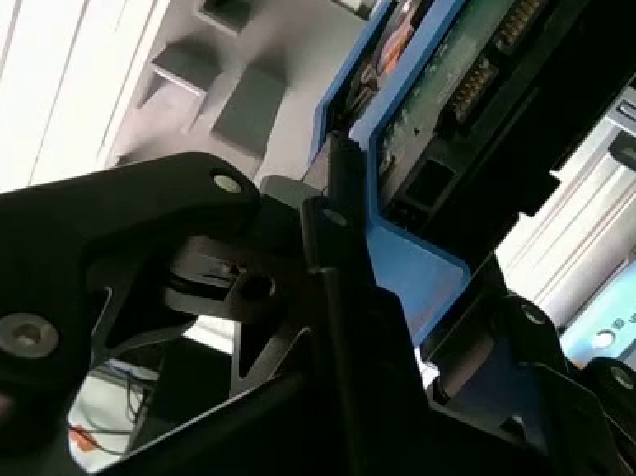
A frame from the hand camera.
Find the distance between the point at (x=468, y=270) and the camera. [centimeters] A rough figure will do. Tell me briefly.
The point at (x=468, y=270) sits 13 cm from the camera.

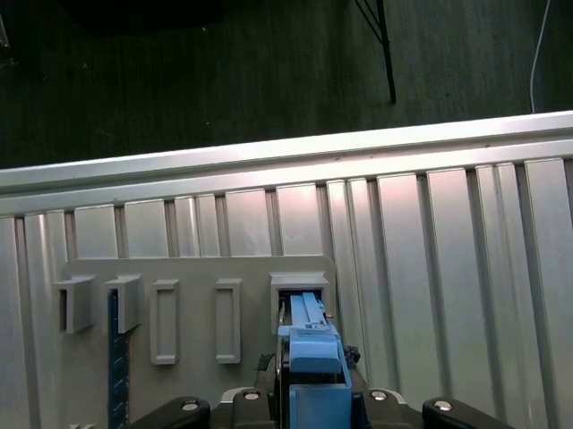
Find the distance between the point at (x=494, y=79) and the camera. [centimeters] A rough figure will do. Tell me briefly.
The point at (x=494, y=79) sits 114 cm from the camera.

